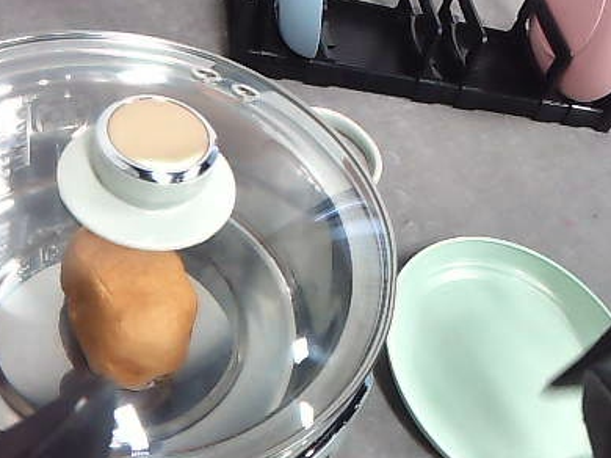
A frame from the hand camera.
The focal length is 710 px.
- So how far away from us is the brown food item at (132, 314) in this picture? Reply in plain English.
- Maybe 332 mm.
